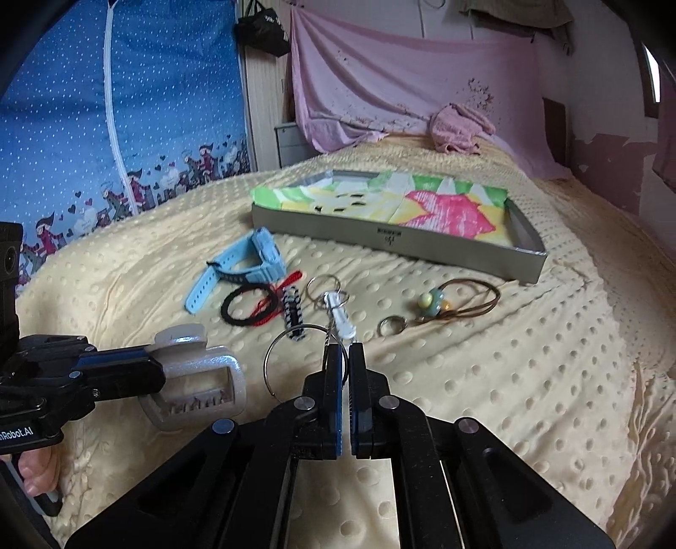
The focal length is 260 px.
Query: Does point (260, 359) appear deeper in the image than point (442, 418)? Return JSON.
Result: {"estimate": true}
Query: How far would I have to move to get from point (156, 270) to point (260, 359) in a straight line in cm? Return JSON.
Result: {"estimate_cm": 19.0}
Query: Compute the depth of point (483, 135) in camera coordinates. (Unit: cm) Return JSON.
Result: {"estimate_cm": 99.8}
Query: What distance is point (434, 394) from the camera at in cm? Return JSON.
Result: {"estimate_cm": 13.2}
Query: i need the depth for point (119, 275)
(Unit: cm) Return JSON.
Result: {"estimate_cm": 22.3}
